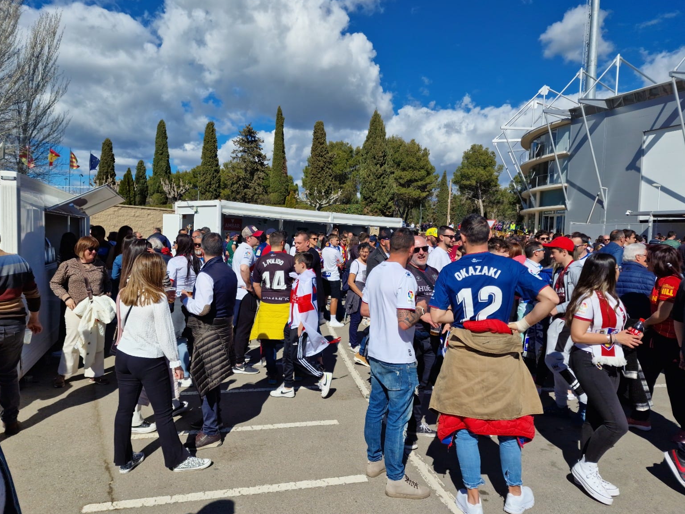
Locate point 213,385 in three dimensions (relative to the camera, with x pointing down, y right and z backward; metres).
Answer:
(1.21, -1.22, -3.97)

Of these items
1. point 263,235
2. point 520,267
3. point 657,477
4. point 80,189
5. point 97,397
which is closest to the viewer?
point 520,267

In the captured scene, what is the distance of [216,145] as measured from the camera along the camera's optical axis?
3780 centimetres

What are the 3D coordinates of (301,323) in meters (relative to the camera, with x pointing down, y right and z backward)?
(0.81, -0.51, -5.20)

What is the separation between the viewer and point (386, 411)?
3487mm

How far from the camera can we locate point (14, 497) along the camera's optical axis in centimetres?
112

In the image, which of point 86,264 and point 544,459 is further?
point 86,264

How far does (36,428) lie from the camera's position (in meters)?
4.29

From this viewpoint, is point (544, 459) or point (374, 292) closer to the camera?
point (374, 292)

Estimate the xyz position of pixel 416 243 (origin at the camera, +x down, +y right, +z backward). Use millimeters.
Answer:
(-150, 823, -4694)

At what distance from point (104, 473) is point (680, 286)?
16.6 ft

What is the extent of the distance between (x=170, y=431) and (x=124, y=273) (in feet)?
5.01

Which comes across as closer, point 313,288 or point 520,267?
point 520,267

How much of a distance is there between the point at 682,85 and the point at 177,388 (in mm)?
28697

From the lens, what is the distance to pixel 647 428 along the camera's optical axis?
15.1 ft

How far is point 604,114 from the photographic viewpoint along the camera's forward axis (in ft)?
91.4

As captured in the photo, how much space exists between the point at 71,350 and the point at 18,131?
22277mm

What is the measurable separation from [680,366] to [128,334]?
5.06 metres

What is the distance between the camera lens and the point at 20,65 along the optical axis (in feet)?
66.9

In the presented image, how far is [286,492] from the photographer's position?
3.37 metres

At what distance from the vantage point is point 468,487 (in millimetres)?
3063

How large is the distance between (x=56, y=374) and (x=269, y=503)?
14.4 ft

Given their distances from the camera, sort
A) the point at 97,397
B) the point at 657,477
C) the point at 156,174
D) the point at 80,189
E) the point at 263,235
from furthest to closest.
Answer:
1. the point at 156,174
2. the point at 80,189
3. the point at 263,235
4. the point at 97,397
5. the point at 657,477
